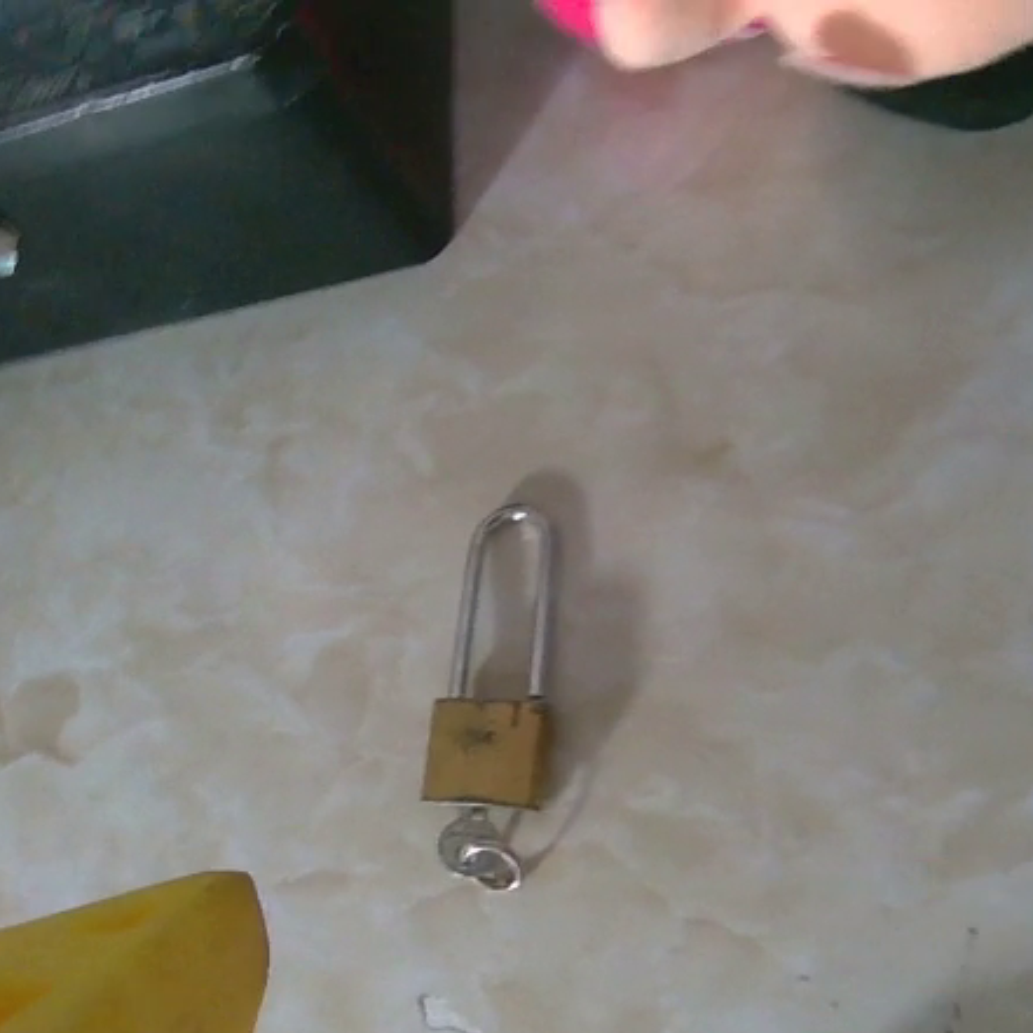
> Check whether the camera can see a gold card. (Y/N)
N
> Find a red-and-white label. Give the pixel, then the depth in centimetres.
I don't see any red-and-white label in this image.
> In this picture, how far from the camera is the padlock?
roughly 22.2 cm
